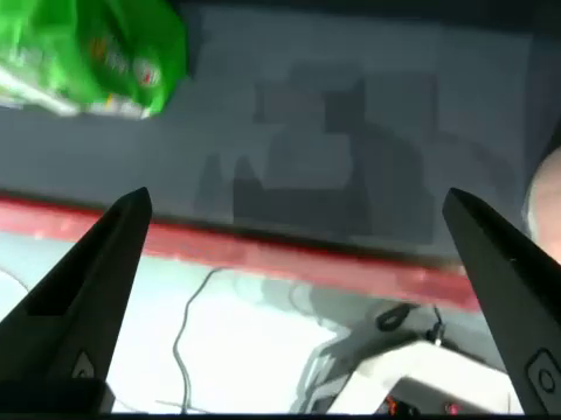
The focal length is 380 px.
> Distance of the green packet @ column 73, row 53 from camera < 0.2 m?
Yes
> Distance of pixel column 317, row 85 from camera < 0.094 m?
No
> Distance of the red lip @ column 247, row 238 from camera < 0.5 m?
Yes
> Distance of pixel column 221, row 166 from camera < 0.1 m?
No
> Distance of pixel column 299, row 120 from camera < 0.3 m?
Yes
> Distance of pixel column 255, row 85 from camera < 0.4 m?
Yes
